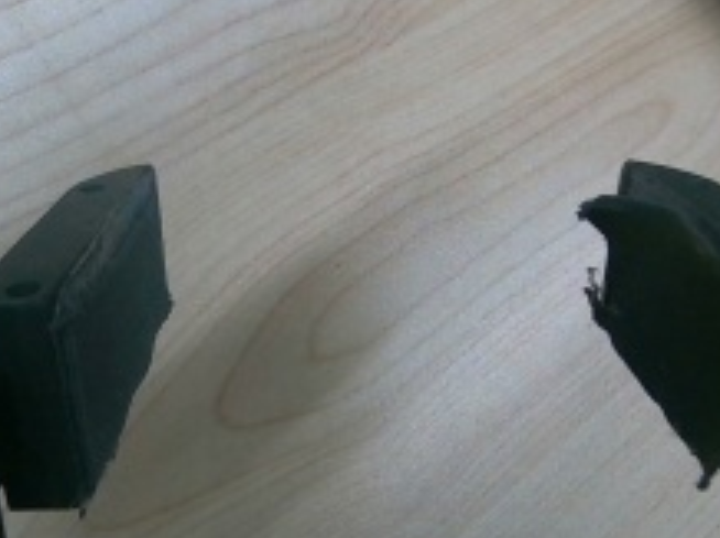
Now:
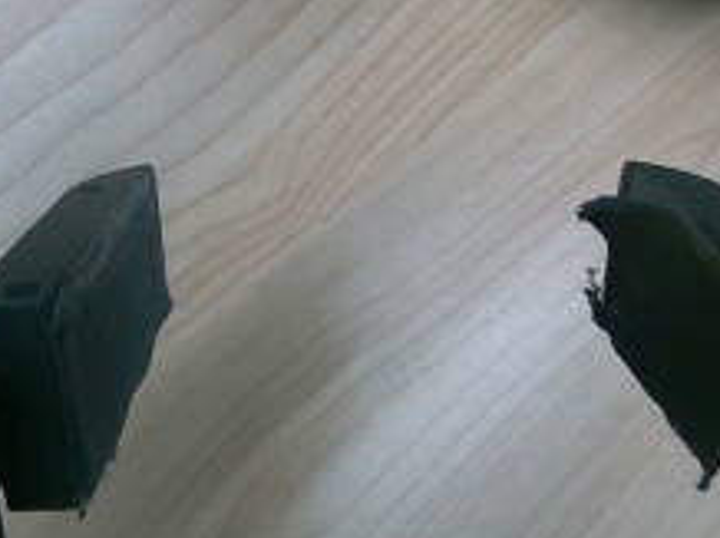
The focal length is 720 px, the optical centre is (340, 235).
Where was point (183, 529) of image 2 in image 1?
[217, 327]
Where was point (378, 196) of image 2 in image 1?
[438, 32]
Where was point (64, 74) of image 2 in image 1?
out of view
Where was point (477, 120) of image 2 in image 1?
out of view
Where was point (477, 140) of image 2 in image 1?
out of view
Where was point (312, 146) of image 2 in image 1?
out of view
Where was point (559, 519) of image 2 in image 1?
[595, 373]
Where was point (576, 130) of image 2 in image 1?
out of view
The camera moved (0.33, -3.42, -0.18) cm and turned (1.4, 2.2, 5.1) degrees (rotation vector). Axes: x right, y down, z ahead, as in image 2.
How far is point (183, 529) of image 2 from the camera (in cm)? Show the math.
Same point in image 1: (217, 327)
Lens distortion: small
Without the rotation = (217, 327) rotated by (-1.4, -2.2, -5.1) degrees = (197, 358)
Parallax in y = 358 - 529 = -171 px
Pixels from centre = 358 - 235 = 123 px
Depth = (focal length * move down - pixels from centre * move ahead) / parallax = (720 * (-3.42) - 123 * (-0.18)) / (-171) = (-2462.4 - (-22.14)) / (-171) = -2440.26 / (-171) = 14.3 cm
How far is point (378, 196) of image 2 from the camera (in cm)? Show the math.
Same point in image 1: (438, 32)
Lens distortion: small
Without the rotation = (438, 32) rotated by (-1.4, -2.2, -5.1) degrees = (392, 45)
Parallax in y = 45 - 196 = -151 px
Pixels from centre = 45 - 235 = -190 px
Depth = (focal length * move down - pixels from centre * move ahead) / parallax = (720 * (-3.42) - (-190) * (-0.18)) / (-151) = (-2462.4 - 34.2) / (-151) = -2496.6 / (-151) = 16.5 cm
